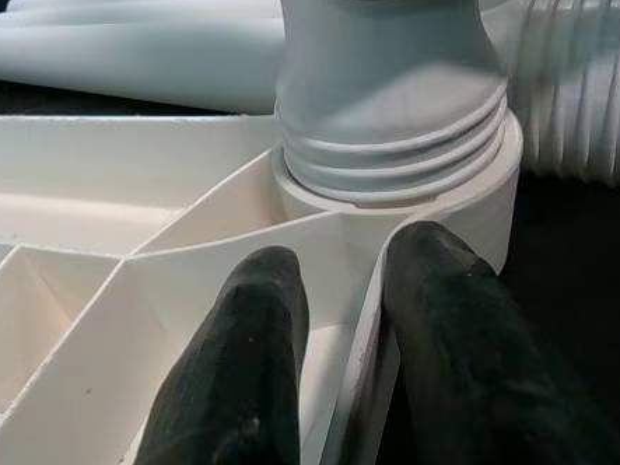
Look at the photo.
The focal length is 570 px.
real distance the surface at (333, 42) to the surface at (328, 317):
5.7 cm.
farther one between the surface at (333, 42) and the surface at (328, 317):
The surface at (328, 317).
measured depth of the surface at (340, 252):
11.7 cm.
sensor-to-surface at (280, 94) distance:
11.8 cm.
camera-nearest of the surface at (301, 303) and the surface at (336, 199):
The surface at (301, 303).
